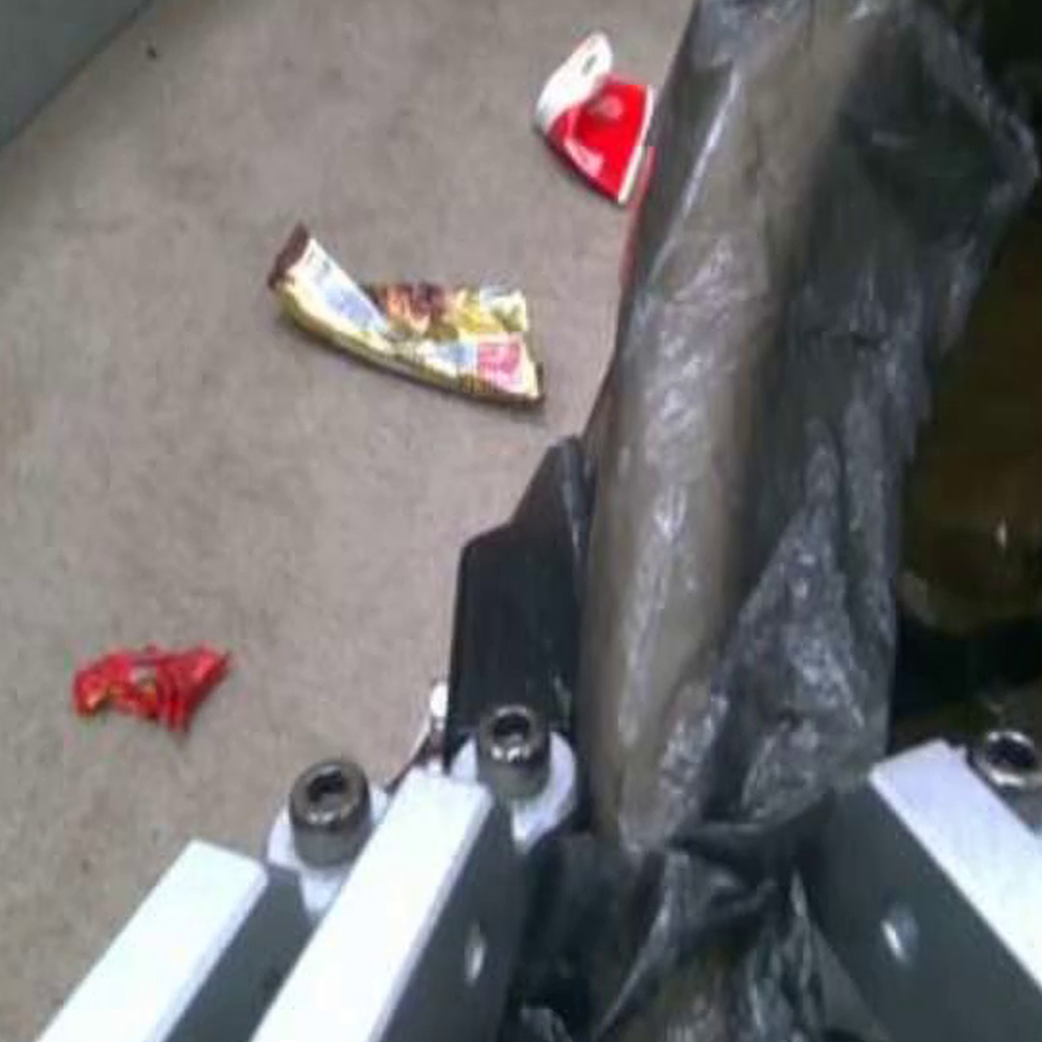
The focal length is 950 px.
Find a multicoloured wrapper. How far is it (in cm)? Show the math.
Pixel: (451, 338)
Opposite edges: (270, 275), (531, 355)
Size in the image = √((531 − 270)² + (355 − 275)²) = 273 px
Actual size ≈ 19.0 cm
Depth = focal length × actual size ÷ size in the image = 950 × 19.0 ÷ 273 = 66.1 cm
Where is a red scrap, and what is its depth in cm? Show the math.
Pixel: (156, 684)
Opposite edges: (74, 687), (214, 687)
Size in the image = 214 − 74 = 140 px
Actual size ≈ 6.8 cm
Depth = focal length × actual size ÷ size in the image = 950 × 6.8 ÷ 140 = 46.1 cm
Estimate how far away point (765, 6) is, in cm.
12.5
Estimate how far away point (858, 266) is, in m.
0.123
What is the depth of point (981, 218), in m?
0.131
